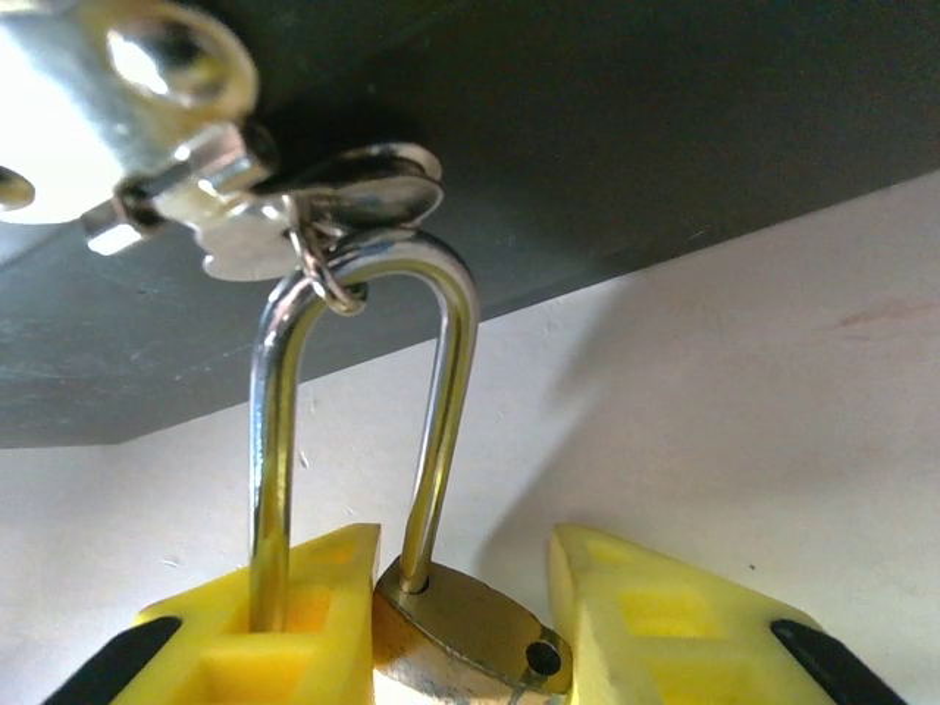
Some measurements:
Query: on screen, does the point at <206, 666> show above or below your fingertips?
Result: Below.
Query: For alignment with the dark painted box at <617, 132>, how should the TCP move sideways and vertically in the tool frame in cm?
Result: 1.4 centimeters to the right, 6.6 centimeters up.
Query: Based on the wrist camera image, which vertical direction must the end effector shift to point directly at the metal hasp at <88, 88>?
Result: Up.
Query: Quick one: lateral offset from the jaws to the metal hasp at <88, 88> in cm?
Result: 2.7 centimeters to the left.
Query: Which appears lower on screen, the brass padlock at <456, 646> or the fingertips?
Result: The brass padlock at <456, 646>.
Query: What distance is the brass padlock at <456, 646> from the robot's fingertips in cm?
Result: 1.6 centimeters.
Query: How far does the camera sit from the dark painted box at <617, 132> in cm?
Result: 5.9 centimeters.
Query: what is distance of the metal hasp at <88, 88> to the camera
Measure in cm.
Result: 4.0 centimeters.
